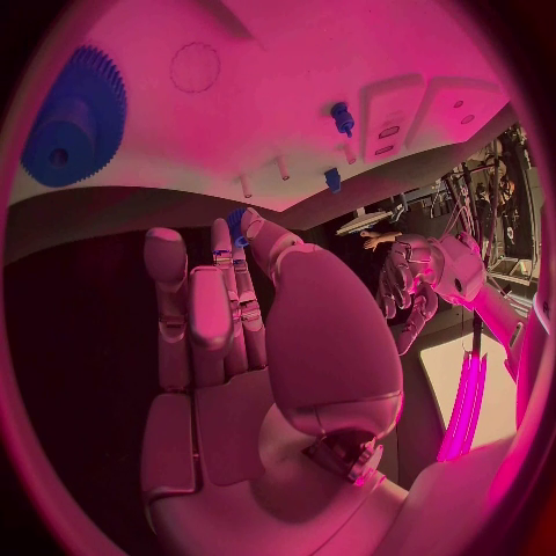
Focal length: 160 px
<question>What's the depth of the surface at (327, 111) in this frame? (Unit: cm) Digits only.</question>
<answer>8.7</answer>
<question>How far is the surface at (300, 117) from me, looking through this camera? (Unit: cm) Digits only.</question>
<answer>8.9</answer>
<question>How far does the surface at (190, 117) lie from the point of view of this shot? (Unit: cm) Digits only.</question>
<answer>6.2</answer>
